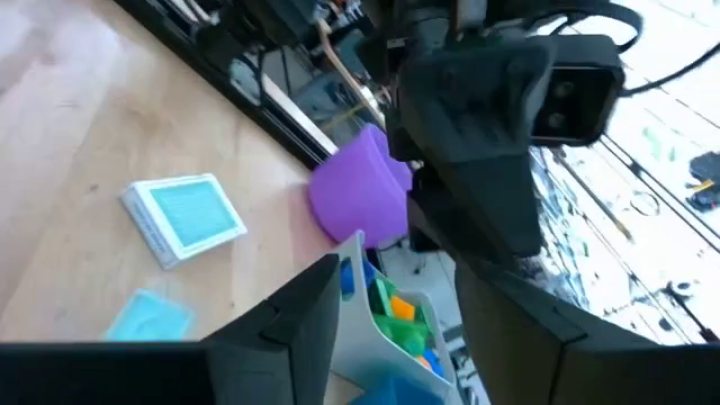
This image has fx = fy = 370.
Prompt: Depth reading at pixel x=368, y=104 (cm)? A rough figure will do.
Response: 218

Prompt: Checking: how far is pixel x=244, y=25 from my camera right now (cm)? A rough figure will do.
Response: 44

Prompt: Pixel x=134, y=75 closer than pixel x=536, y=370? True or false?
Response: False

